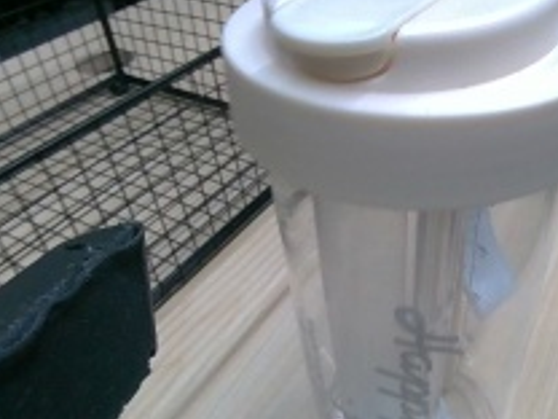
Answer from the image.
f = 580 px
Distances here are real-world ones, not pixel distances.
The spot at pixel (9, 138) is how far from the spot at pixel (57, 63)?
12 centimeters
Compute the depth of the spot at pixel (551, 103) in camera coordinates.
9 centimeters
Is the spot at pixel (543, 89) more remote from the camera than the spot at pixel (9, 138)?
nope
